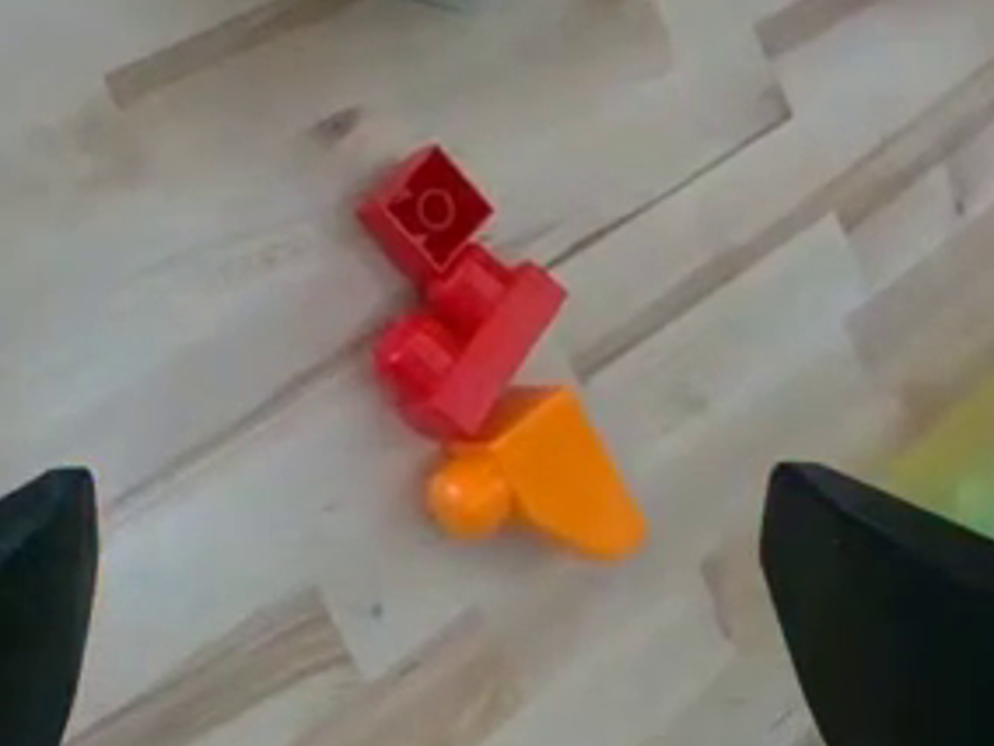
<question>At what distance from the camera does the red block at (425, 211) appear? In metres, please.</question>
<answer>0.390m</answer>
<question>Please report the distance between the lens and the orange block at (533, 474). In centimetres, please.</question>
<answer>38.1cm</answer>
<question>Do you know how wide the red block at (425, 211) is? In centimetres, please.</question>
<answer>3.9cm</answer>
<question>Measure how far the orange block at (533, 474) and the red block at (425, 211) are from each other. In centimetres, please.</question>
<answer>9.6cm</answer>
